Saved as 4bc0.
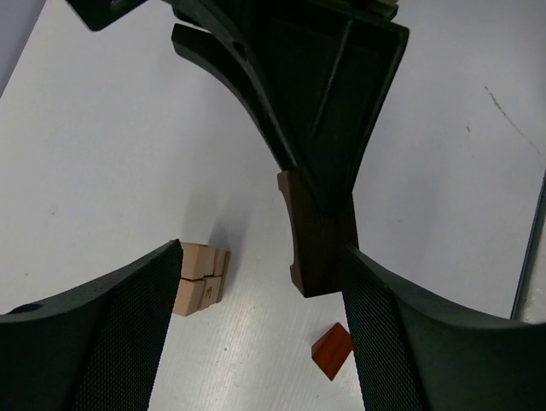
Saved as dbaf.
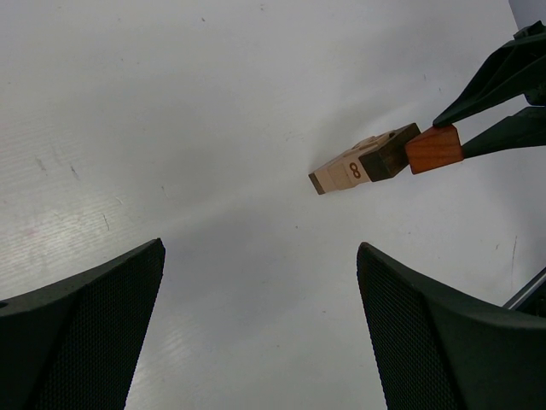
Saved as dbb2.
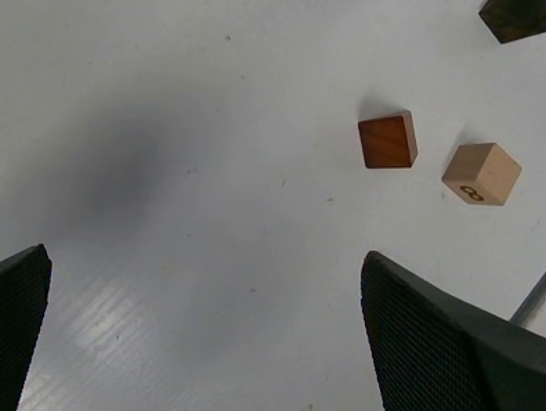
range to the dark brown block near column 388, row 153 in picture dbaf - 307 mm
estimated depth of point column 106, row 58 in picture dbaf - 345 mm
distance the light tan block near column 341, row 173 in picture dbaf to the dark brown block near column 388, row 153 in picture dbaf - 69 mm
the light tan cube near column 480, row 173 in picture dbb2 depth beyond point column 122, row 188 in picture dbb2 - 73 mm
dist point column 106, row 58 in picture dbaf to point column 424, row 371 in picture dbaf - 390 mm
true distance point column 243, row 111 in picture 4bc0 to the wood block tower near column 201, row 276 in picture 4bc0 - 216 mm
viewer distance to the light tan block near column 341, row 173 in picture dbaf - 368 mm
